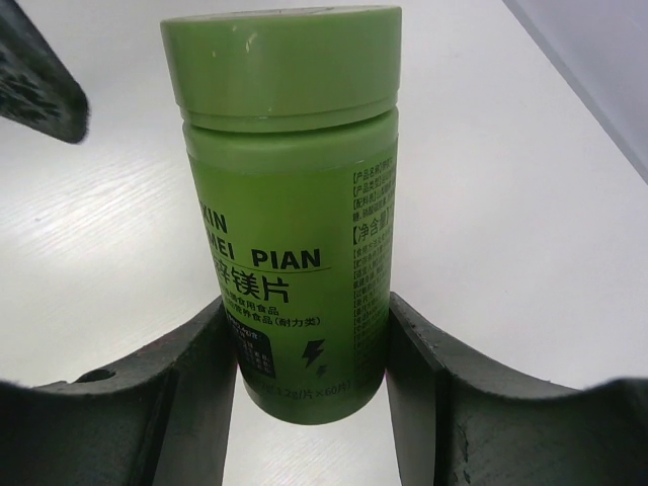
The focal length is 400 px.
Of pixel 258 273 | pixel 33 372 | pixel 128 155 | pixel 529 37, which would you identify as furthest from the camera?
pixel 529 37

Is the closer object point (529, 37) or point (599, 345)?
point (599, 345)

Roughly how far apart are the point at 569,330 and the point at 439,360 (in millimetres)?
404

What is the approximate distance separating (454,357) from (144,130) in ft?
1.276

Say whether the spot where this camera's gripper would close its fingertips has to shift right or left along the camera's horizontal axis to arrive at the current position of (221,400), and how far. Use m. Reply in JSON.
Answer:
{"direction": "left", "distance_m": 0.025}

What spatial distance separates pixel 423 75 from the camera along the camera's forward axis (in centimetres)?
44.8

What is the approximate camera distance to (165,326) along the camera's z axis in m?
0.351

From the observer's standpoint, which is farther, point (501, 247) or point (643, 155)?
point (643, 155)

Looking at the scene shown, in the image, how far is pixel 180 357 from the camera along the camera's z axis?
0.085m

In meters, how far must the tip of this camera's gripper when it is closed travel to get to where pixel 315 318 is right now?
0.054

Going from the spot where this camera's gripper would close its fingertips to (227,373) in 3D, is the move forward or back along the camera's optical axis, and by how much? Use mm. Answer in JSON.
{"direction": "back", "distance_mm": 32}

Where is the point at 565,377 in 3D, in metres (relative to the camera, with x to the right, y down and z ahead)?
(0.245, 0.132, 0.398)

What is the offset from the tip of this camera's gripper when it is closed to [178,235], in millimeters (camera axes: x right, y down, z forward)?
(-132, -30, 221)

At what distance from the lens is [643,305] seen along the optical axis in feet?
1.408

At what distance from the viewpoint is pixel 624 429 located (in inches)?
1.37

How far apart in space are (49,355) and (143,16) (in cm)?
34.6

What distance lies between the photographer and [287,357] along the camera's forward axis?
0.103 meters

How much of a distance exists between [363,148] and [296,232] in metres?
0.022

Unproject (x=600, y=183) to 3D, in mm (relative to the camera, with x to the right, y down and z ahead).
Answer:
(321, -73, 455)

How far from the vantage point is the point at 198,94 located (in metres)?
0.072

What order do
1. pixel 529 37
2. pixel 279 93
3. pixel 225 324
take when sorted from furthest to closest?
pixel 529 37 → pixel 225 324 → pixel 279 93

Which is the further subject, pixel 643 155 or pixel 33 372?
pixel 643 155

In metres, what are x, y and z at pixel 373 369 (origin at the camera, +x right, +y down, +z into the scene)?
(0.015, 0.037, 0.118)

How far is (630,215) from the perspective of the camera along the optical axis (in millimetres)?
452

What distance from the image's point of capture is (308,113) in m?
0.070

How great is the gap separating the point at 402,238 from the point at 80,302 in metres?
0.304

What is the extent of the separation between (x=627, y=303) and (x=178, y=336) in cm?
49.3
